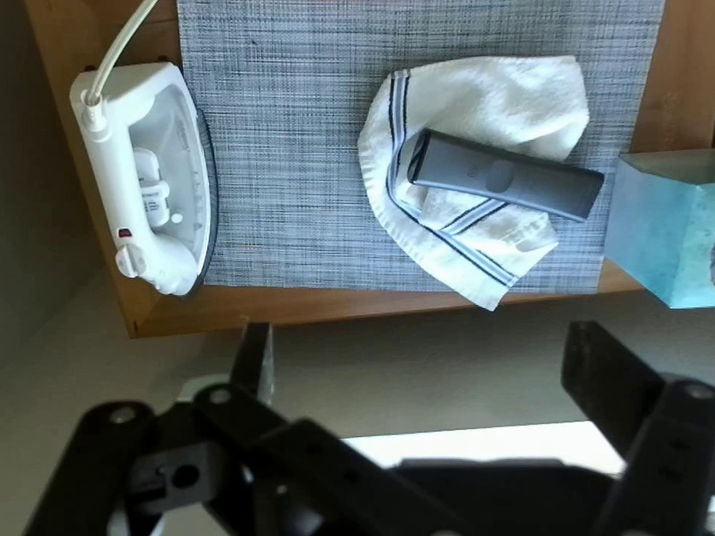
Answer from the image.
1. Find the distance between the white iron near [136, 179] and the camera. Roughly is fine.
46 cm.
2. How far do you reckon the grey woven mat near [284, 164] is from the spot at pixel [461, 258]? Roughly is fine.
21 cm.
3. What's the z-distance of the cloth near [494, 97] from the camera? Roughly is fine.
51 cm.
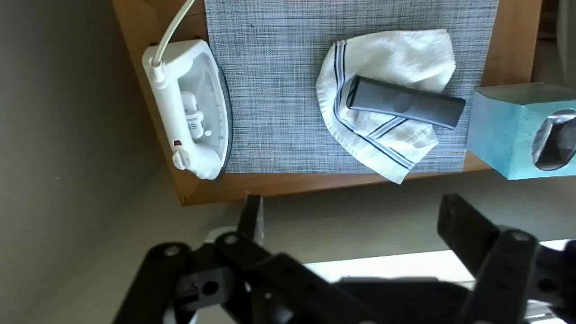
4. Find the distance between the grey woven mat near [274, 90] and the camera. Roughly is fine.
56 cm.
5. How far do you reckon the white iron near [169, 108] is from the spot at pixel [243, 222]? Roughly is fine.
37 cm.
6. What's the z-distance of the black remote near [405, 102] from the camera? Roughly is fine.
51 cm.
